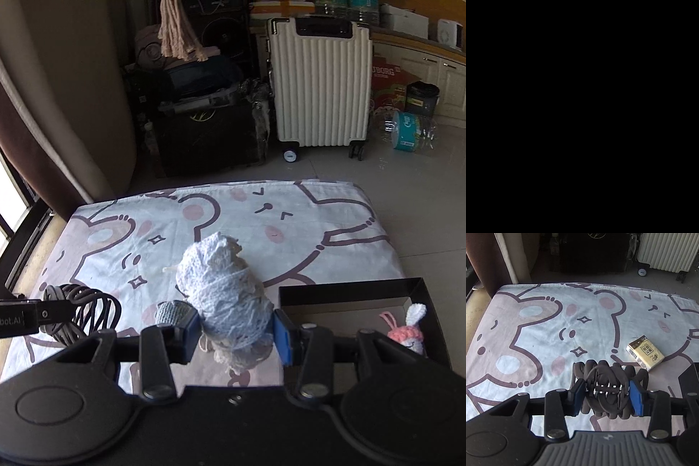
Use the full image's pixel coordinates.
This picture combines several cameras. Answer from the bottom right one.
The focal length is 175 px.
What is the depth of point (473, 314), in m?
0.492
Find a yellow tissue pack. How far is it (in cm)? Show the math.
Position in the image: (645, 352)
Opposite edges: (633, 340), (656, 365)
Apparent size = sqrt((656 - 633)^2 + (365 - 340)^2) = 34 px
Physical size: about 7.9 cm
Distance = focal length * physical size / apparent size = 175 * 7.9 / 34 = 40.7 cm
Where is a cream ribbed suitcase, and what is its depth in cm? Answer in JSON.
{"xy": [673, 241], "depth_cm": 79.5}
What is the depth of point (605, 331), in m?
0.440
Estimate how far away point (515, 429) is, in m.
0.058
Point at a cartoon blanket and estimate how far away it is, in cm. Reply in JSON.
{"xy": [533, 335], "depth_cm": 40.3}
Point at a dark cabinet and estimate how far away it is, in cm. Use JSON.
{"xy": [594, 248], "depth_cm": 76.1}
